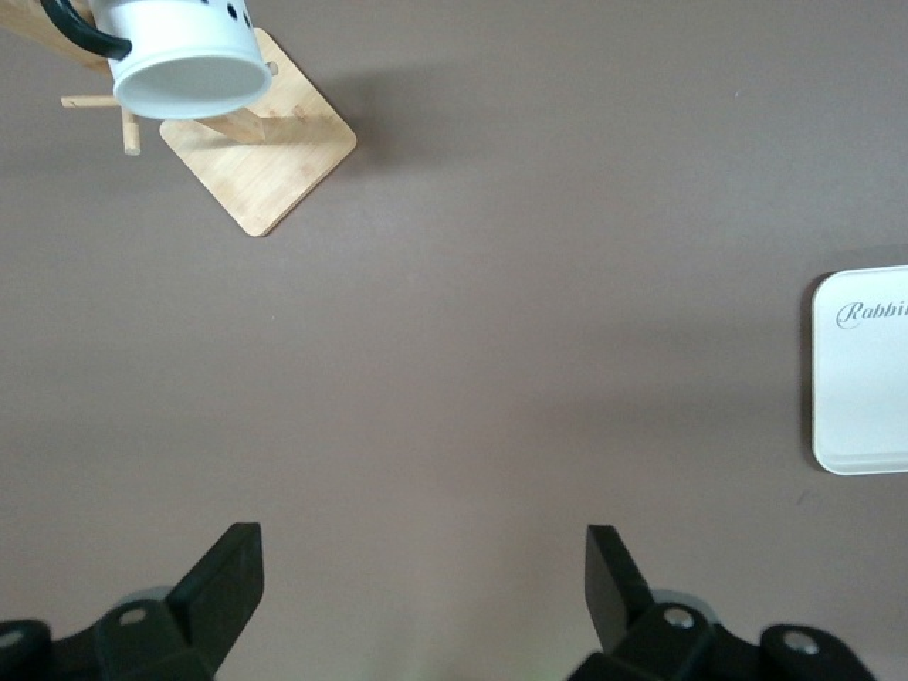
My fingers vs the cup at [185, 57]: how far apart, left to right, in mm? 145 to the left
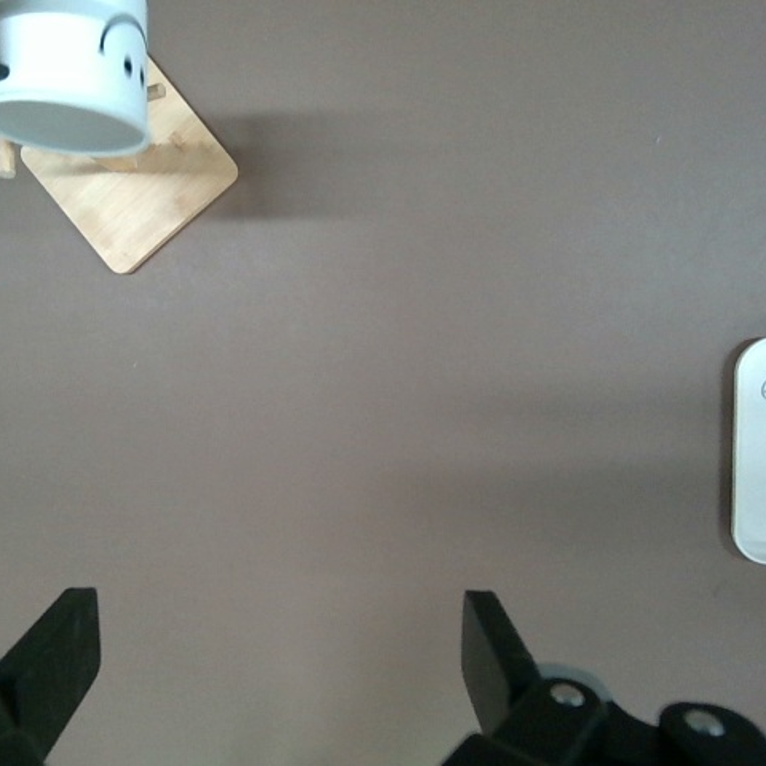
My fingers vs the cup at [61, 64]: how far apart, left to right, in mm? 123 to the left
